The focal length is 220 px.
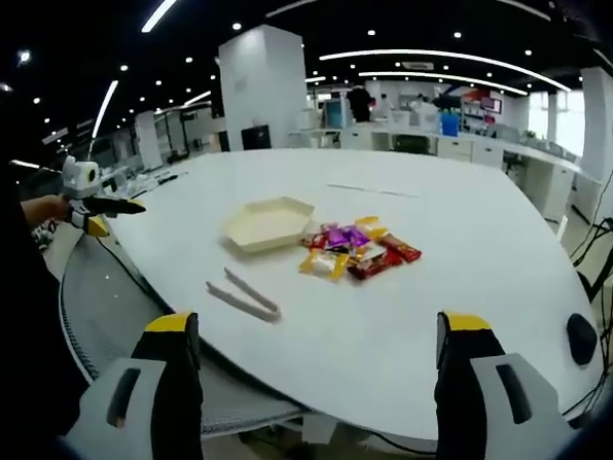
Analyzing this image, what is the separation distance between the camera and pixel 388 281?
12.17 inches

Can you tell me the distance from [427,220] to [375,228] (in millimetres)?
145

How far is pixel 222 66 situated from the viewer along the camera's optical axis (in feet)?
9.032

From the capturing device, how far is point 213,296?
1.038 ft

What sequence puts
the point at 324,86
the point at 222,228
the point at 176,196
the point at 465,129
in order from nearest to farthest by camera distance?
the point at 222,228 < the point at 176,196 < the point at 465,129 < the point at 324,86

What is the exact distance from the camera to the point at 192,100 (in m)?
4.927

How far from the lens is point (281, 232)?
46.0 centimetres

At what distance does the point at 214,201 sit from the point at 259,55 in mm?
3043

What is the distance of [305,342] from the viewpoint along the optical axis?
0.786 feet

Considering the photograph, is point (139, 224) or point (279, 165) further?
point (279, 165)

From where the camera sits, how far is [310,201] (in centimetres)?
59.6

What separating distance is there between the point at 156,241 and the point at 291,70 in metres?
3.571

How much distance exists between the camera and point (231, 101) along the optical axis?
301.2cm

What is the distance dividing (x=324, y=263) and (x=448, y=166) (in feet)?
2.821

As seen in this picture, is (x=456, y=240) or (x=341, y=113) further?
(x=341, y=113)

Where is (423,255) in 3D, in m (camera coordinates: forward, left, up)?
(0.345, -0.206, -0.047)

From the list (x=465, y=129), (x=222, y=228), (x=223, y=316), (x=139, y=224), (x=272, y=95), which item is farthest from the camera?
(x=465, y=129)

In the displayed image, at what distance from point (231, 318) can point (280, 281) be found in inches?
3.86

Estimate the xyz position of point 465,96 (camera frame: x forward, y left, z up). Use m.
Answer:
(3.882, -4.295, 3.601)

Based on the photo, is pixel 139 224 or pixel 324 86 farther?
pixel 324 86

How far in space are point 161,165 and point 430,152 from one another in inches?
259.32

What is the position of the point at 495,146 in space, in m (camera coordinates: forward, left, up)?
(1.525, -1.991, 0.861)

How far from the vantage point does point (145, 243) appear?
0.481 metres
